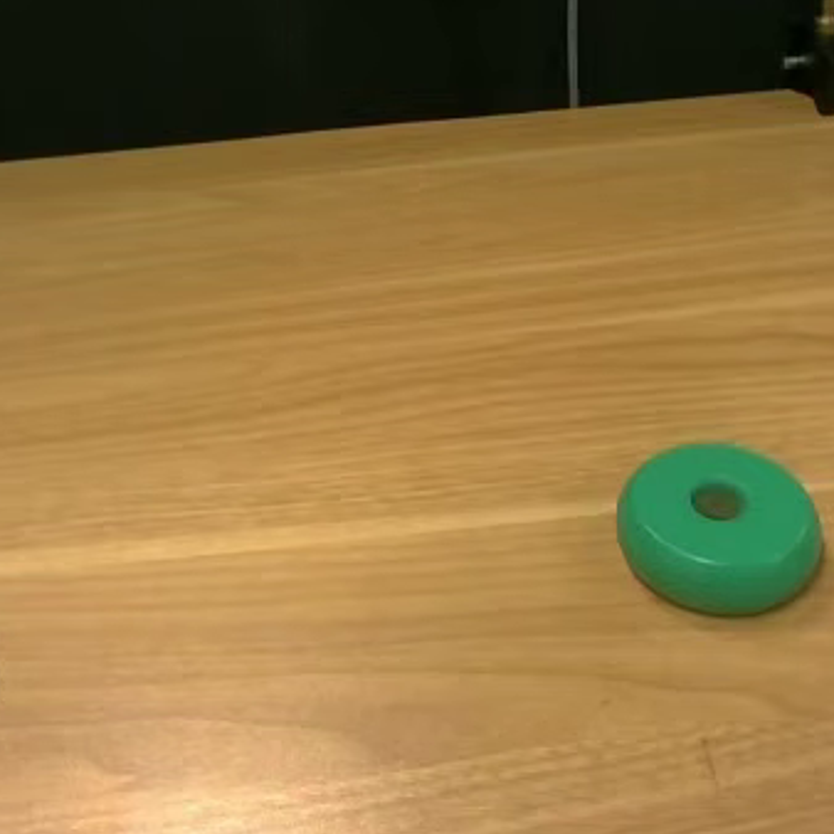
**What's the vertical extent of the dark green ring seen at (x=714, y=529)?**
0.020 m

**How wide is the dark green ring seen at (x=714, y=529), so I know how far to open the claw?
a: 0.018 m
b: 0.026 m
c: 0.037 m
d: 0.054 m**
d

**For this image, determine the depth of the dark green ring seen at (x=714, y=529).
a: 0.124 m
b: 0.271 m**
b

